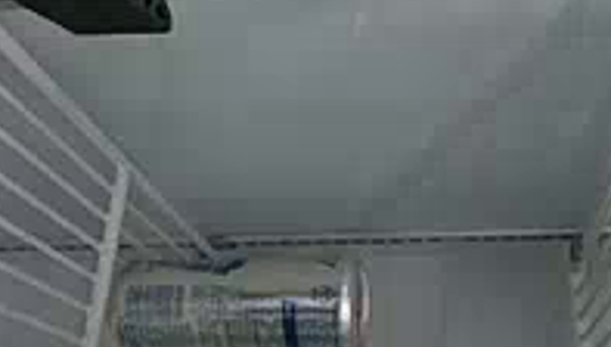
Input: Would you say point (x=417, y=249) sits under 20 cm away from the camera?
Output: nope
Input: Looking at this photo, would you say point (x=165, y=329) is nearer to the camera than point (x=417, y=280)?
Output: yep
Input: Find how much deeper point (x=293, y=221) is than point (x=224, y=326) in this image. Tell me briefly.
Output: The depth of point (x=293, y=221) exceeds that of point (x=224, y=326) by 12.6 cm.
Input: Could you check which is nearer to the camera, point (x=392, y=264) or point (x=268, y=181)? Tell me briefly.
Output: Checking point (x=392, y=264) against point (x=268, y=181), the one with less depth is point (x=268, y=181).
